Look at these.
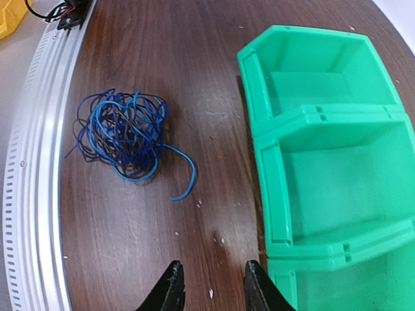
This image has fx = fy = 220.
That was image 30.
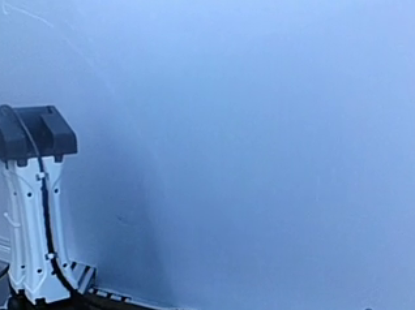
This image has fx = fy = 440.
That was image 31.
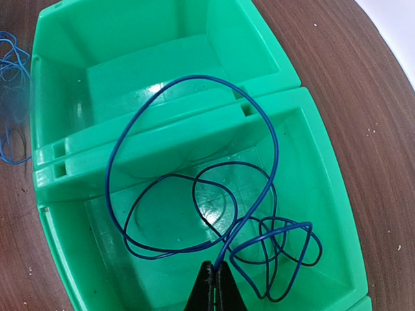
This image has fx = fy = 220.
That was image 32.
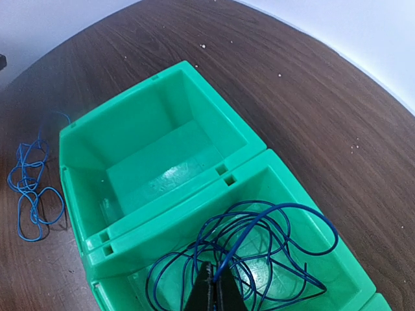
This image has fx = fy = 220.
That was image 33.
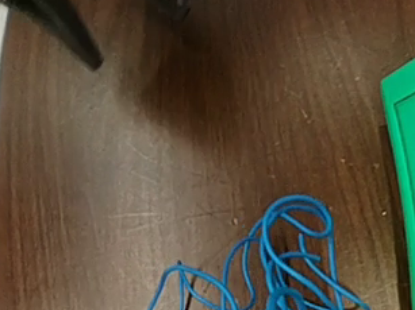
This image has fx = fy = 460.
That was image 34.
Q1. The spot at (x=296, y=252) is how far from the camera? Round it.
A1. 23 cm

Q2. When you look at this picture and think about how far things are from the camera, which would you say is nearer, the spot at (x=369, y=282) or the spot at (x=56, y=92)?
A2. the spot at (x=369, y=282)

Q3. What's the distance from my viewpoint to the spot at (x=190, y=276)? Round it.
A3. 24 cm

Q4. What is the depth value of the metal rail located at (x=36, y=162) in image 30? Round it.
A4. 25 cm

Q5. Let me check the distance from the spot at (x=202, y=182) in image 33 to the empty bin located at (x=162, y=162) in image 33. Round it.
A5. 11 cm

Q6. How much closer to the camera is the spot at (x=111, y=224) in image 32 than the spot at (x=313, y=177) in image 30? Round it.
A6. 9 cm

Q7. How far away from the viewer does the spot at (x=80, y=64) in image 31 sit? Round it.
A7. 70 cm

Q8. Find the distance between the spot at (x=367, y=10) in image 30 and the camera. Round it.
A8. 36 cm

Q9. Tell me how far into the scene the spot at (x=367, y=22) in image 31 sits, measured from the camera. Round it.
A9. 63 cm

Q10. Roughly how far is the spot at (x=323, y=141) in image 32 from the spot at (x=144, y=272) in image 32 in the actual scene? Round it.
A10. 15 cm

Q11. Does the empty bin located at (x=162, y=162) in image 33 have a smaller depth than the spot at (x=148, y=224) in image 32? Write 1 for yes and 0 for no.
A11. 0

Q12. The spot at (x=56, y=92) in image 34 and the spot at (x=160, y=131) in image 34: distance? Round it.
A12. 9 cm

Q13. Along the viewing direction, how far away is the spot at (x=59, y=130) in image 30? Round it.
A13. 27 cm

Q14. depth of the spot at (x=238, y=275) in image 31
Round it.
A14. 84 cm

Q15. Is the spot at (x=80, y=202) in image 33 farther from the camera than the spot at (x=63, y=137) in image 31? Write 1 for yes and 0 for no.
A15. 0

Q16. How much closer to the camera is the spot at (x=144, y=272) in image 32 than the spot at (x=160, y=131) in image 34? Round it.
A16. 12 cm

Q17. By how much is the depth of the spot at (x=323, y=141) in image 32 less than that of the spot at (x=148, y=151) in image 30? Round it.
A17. 14 cm

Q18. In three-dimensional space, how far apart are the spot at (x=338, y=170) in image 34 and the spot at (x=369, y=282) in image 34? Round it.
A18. 6 cm

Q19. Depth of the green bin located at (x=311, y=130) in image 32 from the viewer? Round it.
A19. 9 cm

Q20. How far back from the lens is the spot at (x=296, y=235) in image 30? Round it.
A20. 22 cm

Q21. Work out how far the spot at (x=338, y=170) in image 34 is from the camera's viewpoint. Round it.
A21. 23 cm

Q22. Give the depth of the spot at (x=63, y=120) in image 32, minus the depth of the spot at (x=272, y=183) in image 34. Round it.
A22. -9 cm

